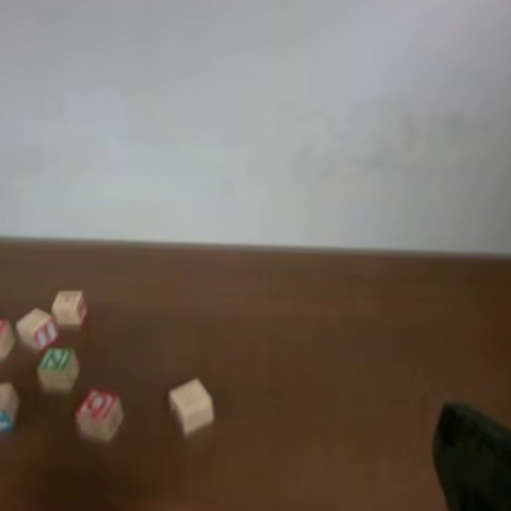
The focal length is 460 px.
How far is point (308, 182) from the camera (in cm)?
62.1
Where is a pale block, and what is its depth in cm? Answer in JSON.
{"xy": [190, 398], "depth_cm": 42.5}
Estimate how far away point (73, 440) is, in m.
0.429
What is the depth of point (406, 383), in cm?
46.6
